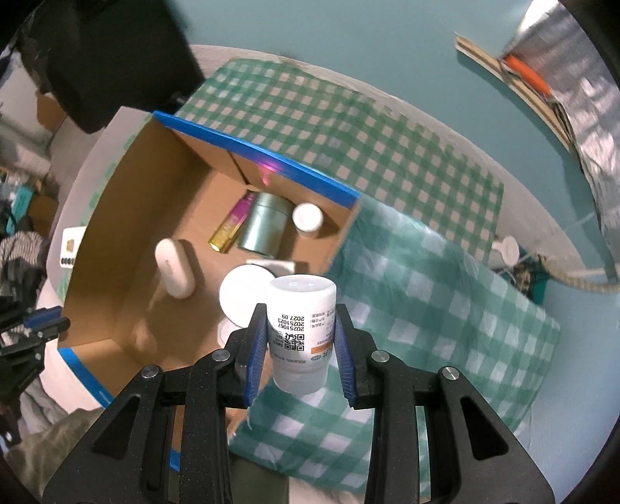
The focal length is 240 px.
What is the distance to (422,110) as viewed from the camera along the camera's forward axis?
584 mm

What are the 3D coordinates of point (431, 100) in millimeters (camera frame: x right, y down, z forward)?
(388, -442, 523)

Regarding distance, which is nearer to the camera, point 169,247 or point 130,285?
point 169,247

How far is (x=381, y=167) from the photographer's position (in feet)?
2.060

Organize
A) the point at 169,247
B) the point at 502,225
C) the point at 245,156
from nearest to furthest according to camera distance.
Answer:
the point at 245,156, the point at 169,247, the point at 502,225

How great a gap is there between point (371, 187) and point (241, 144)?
52.0 cm

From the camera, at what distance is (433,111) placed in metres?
0.558

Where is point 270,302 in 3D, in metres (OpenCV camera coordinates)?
(-0.013, 0.023, 0.103)

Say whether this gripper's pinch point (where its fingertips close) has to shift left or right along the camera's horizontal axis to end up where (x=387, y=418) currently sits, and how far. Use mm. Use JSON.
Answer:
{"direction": "right", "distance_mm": 21}

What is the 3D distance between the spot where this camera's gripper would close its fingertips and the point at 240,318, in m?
0.097

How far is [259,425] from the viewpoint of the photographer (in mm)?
242

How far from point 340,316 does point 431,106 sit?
0.742m

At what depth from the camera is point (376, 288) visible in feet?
0.855

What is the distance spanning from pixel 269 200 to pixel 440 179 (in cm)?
61.8

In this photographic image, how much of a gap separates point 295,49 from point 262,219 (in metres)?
0.731

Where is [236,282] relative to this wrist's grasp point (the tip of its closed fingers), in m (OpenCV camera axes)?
(-0.059, -0.008, 0.081)

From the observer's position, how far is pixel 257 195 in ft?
0.794

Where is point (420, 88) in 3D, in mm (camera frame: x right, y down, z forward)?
(347, -468, 510)

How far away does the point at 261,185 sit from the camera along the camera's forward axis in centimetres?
25.7

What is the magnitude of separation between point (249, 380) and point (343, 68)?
828 millimetres

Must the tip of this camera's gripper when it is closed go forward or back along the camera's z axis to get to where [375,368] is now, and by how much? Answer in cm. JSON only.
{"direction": "back", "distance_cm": 6.0}

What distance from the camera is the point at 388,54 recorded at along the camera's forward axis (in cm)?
45.2

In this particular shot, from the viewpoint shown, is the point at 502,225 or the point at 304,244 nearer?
the point at 304,244

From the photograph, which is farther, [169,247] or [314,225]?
[169,247]

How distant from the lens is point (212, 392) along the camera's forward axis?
0.056m

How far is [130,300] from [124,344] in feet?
0.233

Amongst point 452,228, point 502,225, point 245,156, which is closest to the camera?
point 245,156
